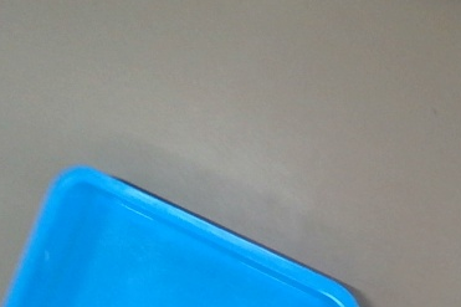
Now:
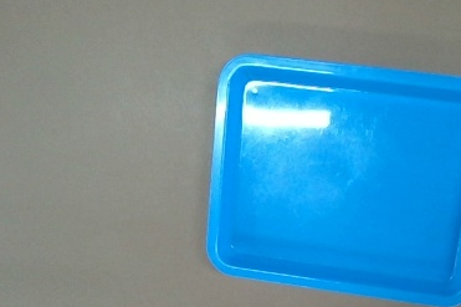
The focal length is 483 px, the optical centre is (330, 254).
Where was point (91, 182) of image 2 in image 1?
out of view
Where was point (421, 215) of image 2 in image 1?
out of view
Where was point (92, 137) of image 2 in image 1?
out of view
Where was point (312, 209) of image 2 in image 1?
out of view
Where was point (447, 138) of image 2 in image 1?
out of view
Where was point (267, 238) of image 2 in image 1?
out of view
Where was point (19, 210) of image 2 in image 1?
out of view
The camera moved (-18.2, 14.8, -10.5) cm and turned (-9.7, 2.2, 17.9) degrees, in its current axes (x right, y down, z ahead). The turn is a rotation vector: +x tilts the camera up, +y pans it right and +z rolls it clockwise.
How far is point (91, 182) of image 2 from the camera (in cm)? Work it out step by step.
Same point in image 1: out of view, so can't triangulate
Estimated depth: about 62.5 cm
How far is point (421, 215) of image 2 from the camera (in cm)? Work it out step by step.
Same point in image 1: out of view, so can't triangulate
Estimated depth: about 59.4 cm
